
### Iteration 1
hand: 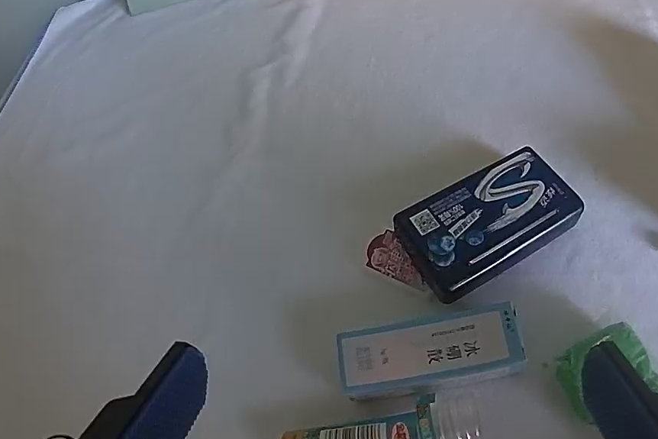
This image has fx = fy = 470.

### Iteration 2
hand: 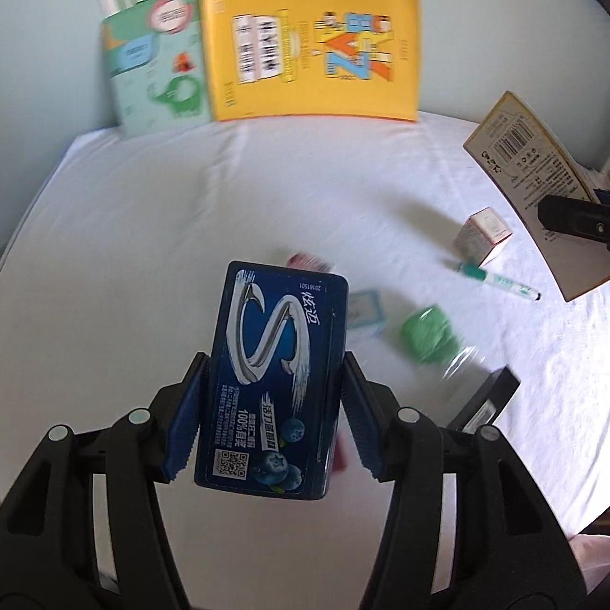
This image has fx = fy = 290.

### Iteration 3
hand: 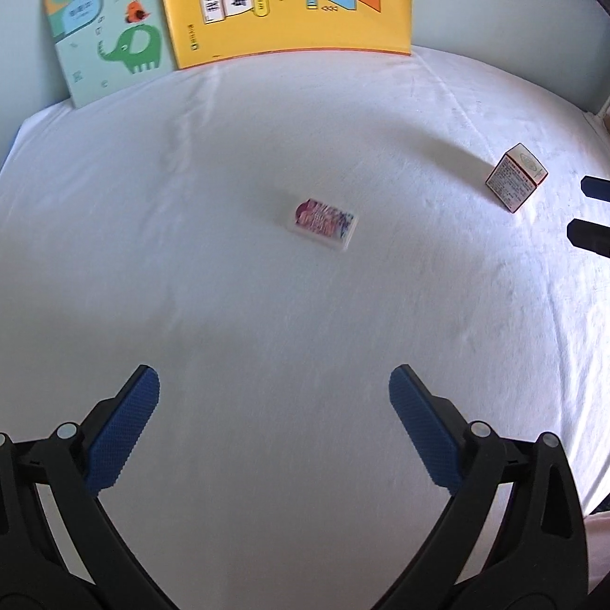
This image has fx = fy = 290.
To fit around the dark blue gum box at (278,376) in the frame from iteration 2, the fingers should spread 5 centimetres.
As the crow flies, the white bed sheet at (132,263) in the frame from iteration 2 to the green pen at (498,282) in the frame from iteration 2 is 40 centimetres.
